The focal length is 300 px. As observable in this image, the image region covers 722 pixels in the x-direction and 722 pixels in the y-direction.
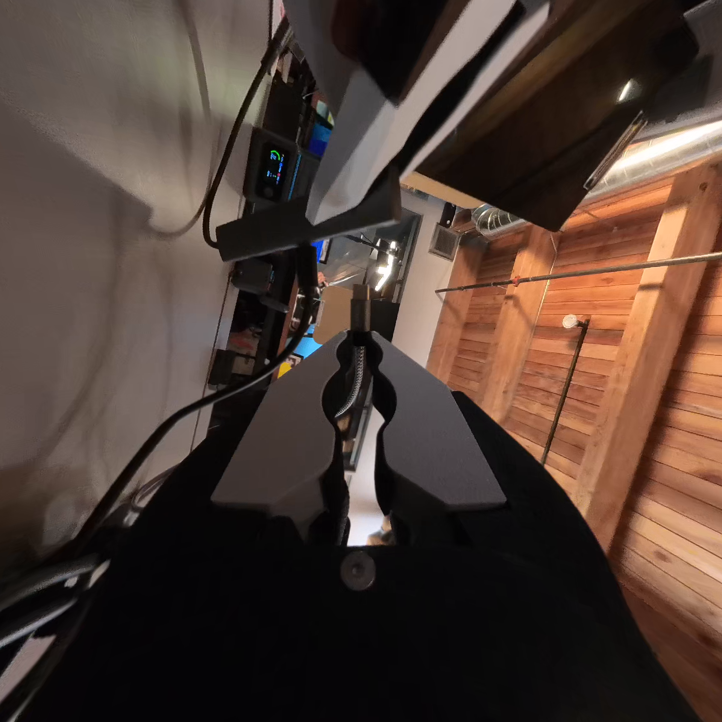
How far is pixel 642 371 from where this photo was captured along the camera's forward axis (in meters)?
2.029

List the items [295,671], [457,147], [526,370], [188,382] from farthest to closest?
[526,370] → [457,147] → [188,382] → [295,671]

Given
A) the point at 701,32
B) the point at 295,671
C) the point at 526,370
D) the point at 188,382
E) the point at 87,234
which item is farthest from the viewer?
the point at 526,370

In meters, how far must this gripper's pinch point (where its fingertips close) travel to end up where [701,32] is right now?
0.873

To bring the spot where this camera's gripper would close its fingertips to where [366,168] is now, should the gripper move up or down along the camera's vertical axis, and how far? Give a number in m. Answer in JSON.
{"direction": "up", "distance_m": 0.052}

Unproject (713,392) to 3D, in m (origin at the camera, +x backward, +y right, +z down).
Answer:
(-1.893, 2.201, 0.196)

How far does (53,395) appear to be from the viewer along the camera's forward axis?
9.5 centimetres

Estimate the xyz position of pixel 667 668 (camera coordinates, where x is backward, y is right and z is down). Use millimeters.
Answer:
(-1835, 1856, 1860)

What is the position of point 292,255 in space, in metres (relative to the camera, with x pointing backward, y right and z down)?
(-1.643, -0.370, -0.572)

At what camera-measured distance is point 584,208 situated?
2743 millimetres

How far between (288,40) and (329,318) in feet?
4.435

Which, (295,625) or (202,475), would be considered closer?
(295,625)

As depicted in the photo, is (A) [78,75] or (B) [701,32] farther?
(B) [701,32]

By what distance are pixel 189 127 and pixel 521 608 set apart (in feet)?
0.718

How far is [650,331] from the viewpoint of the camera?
1.997m

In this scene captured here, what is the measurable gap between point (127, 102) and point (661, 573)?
10.157 ft

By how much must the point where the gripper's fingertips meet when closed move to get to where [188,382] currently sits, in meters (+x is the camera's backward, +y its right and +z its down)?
(-0.146, -0.169, 0.035)

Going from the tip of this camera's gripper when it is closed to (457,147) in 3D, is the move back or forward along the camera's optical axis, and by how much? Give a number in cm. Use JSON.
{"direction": "forward", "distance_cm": 27.8}

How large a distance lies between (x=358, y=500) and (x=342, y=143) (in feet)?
15.971

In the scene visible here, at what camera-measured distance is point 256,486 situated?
68 mm

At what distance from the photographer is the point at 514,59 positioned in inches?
4.28

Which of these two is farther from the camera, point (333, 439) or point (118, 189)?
point (118, 189)

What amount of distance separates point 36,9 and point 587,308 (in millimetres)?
3448

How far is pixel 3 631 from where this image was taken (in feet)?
0.233

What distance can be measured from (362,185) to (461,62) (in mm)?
43

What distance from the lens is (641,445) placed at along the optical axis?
2127 millimetres

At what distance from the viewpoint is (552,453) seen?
2.778m
